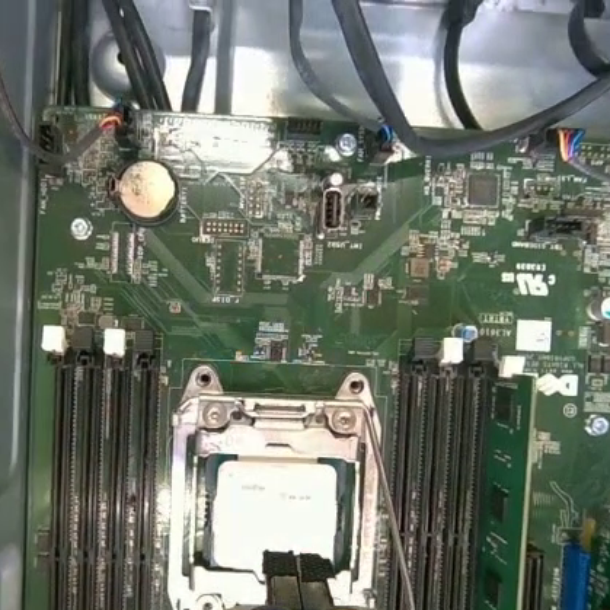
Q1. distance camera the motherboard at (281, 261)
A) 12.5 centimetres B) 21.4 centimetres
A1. B

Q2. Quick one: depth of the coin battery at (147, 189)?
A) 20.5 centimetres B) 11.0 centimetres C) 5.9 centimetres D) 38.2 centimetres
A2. A

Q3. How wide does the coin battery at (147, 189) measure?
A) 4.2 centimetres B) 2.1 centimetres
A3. B

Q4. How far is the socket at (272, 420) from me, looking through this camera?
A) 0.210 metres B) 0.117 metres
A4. A

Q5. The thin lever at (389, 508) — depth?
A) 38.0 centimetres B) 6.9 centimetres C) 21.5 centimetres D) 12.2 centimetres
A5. C

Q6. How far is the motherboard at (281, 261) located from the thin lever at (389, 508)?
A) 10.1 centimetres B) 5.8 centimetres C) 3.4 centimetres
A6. A

